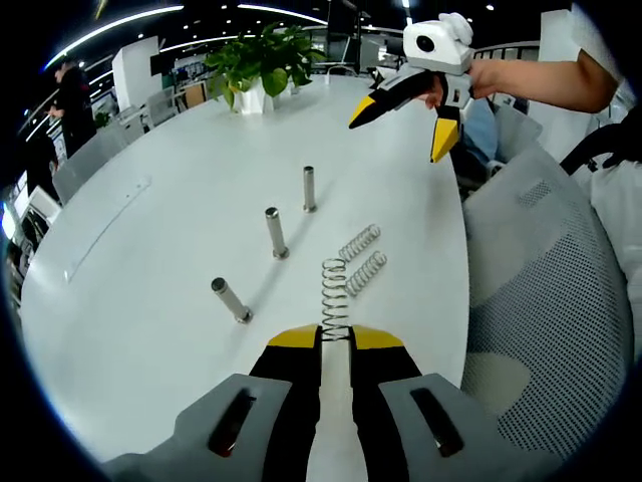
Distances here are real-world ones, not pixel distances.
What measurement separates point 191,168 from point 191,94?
14.849 feet

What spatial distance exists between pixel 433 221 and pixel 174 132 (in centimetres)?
84.1

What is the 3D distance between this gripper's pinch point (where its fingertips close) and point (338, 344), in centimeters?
5.7

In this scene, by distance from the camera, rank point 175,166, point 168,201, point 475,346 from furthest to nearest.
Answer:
point 175,166
point 168,201
point 475,346

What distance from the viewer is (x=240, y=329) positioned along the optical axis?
0.165 m

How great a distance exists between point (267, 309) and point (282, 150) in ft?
1.019

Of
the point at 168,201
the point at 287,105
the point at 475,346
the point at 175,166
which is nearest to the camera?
the point at 475,346

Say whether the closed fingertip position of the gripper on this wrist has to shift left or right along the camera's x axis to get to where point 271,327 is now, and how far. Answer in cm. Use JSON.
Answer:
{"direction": "left", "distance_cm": 5.4}

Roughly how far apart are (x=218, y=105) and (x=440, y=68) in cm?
93.8

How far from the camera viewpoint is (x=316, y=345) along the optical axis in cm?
8.7

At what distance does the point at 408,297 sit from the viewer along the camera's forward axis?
7.54 inches

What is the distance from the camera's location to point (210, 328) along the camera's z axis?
162 mm

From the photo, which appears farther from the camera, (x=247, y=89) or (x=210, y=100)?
(x=210, y=100)

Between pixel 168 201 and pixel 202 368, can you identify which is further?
pixel 168 201

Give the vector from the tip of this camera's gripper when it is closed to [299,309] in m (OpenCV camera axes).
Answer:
(-0.030, 0.008, 0.067)

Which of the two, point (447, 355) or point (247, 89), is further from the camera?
point (247, 89)

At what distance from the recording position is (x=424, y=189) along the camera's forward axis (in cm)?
31.3

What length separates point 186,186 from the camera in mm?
308

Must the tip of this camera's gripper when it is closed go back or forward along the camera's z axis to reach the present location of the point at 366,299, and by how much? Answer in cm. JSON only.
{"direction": "forward", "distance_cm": 7.5}

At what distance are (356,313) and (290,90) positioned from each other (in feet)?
3.060

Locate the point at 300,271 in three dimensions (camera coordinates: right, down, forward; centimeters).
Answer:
(-2.8, 3.6, 20.9)

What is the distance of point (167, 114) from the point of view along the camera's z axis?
1.885 m

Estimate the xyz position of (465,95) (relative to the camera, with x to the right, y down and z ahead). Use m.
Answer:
(0.148, -0.151, 0.156)

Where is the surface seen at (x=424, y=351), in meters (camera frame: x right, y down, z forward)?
(0.085, 0.103, 0.154)

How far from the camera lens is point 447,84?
169 millimetres

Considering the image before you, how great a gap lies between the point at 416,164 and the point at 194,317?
1.388 feet

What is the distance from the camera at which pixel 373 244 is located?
0.235m
